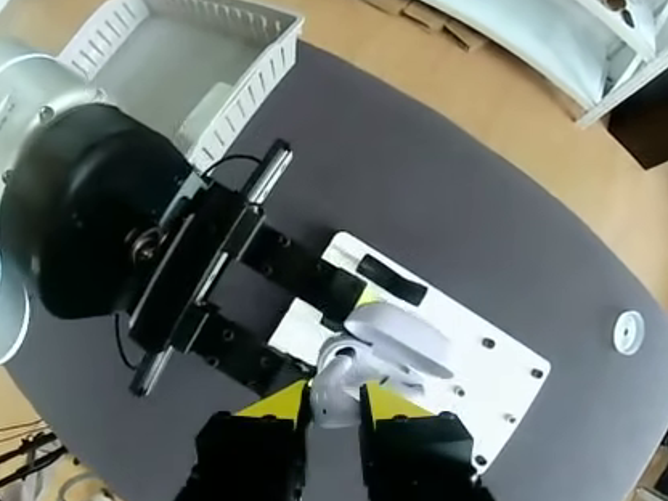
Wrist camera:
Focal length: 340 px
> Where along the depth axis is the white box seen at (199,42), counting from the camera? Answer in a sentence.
From the viewpoint of this photo, the white box seen at (199,42) is 38.9 centimeters away.
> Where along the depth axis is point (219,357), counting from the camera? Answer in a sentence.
From the viewpoint of this photo, point (219,357) is 13.1 centimeters away.
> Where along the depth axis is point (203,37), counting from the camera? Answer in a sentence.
From the viewpoint of this photo, point (203,37) is 39.0 centimeters away.
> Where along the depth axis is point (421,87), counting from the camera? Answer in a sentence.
From the viewpoint of this photo, point (421,87) is 120.3 centimeters away.
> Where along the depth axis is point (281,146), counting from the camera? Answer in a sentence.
From the viewpoint of this photo, point (281,146) is 14.8 centimeters away.
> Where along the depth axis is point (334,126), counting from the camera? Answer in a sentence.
From the viewpoint of this photo, point (334,126) is 36.5 centimeters away.
